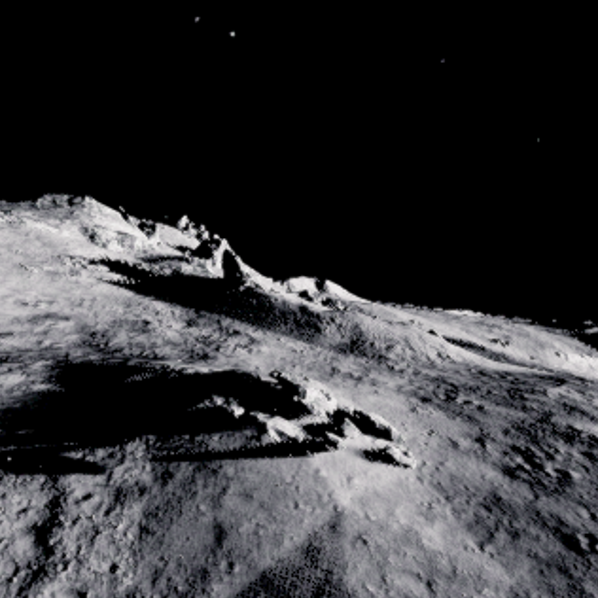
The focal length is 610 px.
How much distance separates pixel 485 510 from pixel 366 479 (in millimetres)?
2986

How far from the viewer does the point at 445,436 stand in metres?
19.7

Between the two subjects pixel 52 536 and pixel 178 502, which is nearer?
pixel 52 536

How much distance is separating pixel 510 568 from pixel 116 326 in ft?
101

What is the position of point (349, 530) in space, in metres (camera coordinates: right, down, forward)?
(1.06, 4.85, 12.06)

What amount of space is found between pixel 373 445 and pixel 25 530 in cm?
936

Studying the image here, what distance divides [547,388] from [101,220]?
175 ft

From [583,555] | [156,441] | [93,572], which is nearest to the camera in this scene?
[93,572]

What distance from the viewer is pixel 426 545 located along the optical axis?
1180 cm

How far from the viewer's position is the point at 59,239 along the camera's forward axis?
6133cm

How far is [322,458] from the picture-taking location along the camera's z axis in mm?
15290

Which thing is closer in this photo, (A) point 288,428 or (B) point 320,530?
(B) point 320,530

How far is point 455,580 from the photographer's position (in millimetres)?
10761

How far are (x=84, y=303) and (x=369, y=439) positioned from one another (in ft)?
98.6

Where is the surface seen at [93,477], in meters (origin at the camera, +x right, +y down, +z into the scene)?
(-4.39, 3.95, 13.18)

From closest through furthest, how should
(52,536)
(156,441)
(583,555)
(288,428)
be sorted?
1. (52,536)
2. (583,555)
3. (288,428)
4. (156,441)

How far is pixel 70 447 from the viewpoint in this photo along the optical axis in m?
14.2

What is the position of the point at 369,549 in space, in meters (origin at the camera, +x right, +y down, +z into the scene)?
(1.42, 5.01, 11.46)

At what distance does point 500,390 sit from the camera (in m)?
29.3

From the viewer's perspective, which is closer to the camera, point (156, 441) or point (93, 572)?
point (93, 572)

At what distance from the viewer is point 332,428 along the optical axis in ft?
57.9

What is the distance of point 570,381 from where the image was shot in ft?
113

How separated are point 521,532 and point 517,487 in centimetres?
276
